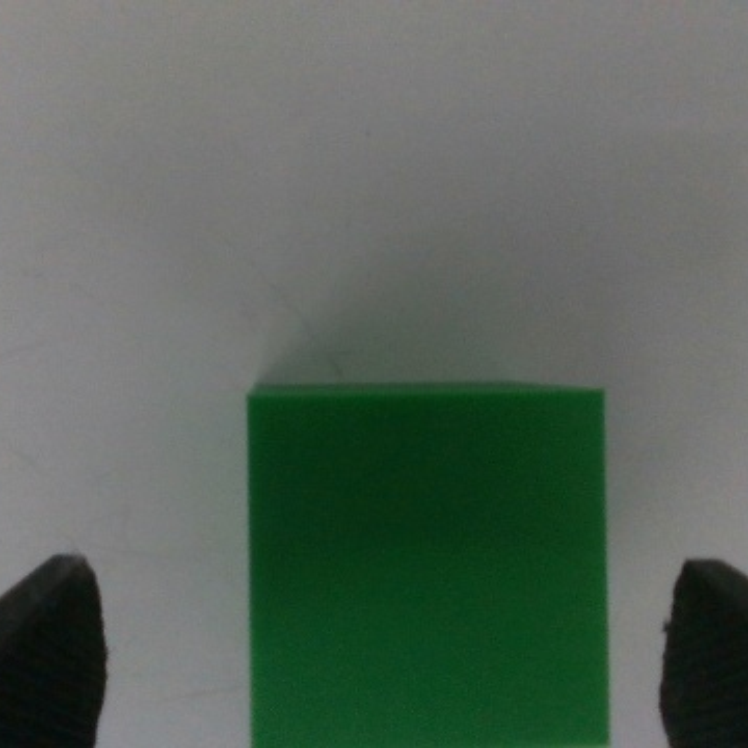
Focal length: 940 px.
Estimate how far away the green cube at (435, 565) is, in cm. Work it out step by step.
Physical size ≈ 4.8 cm
Edge pixels: (249, 568), (605, 564)
Apparent size = √((605 − 249)² + (568 − 564)²) = 356 px
Distance from the camera = focal length × physical size ÷ apparent size = 940 × 4.8 ÷ 356 = 12.7 cm
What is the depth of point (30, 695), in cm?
9.4
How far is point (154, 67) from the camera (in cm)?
17.1
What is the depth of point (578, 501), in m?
0.127
